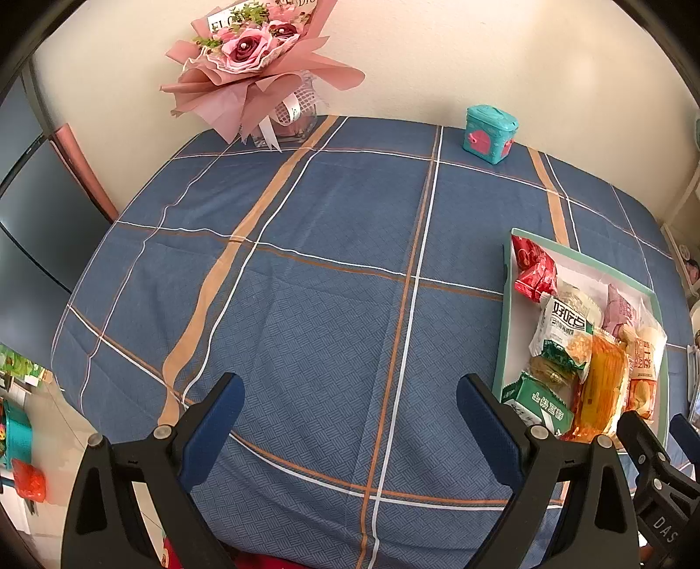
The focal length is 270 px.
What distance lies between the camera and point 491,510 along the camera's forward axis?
0.505 ft

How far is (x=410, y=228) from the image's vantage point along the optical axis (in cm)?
30.8

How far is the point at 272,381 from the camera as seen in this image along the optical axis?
0.235 metres

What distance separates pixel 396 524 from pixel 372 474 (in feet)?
0.174

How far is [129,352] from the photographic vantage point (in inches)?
10.29

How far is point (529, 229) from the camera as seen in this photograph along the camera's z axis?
0.293m

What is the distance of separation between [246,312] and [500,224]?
1.076 feet

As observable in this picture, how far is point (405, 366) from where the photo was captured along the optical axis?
232mm

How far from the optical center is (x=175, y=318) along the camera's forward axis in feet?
0.909

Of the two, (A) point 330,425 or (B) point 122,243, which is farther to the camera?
(B) point 122,243

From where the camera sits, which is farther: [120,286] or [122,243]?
[122,243]

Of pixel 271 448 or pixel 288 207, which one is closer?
pixel 271 448

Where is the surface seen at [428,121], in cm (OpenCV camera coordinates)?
(16.6, -36.9, 44.4)

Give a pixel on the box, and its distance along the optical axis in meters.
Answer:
(507, 301), 0.227 meters

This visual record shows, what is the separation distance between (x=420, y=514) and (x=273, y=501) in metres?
0.125

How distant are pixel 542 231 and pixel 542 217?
3.2cm

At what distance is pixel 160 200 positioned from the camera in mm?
416

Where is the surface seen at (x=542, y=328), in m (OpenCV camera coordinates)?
(0.171, 0.024, 0.191)
